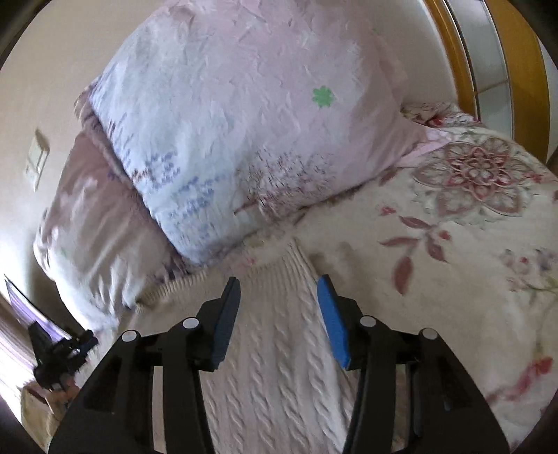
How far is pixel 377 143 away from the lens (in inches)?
8.81

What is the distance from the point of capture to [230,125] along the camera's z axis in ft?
0.69

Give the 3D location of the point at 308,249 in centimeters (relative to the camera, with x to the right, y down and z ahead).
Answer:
(3.3, 2.4, 24.6)

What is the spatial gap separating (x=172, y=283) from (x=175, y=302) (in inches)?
1.31

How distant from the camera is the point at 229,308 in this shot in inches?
3.61

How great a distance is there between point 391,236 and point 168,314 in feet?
1.08

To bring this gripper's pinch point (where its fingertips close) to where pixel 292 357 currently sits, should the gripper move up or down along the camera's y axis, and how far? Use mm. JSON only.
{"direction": "down", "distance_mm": 71}

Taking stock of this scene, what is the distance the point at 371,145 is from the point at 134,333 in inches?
10.48

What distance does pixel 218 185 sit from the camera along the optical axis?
24.8 centimetres

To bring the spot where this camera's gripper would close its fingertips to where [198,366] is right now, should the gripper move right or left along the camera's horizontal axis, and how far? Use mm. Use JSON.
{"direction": "left", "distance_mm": 28}

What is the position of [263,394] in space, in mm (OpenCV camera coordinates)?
(-13, 139, 140)

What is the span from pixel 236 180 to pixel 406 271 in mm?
205

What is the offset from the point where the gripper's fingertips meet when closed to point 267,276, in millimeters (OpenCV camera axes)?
(-15, 20, 117)

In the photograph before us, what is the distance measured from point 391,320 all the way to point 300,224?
0.563 feet

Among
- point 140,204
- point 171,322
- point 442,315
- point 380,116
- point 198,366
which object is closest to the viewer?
point 198,366

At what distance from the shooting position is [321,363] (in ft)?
0.45

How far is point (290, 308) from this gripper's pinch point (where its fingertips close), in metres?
0.08

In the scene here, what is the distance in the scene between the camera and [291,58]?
17.3cm

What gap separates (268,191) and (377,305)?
17.6 centimetres

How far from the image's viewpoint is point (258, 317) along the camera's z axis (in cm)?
20.5

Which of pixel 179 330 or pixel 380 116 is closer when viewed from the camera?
pixel 179 330

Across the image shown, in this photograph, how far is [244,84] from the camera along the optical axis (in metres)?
0.19

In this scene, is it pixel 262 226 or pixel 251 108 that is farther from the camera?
pixel 262 226

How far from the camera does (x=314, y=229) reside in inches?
10.29

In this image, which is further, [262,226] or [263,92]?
[262,226]

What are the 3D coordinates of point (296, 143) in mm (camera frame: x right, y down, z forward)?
(19, -91, 219)

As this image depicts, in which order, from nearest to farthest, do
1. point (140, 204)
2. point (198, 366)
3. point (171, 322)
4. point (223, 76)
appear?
point (198, 366), point (223, 76), point (171, 322), point (140, 204)
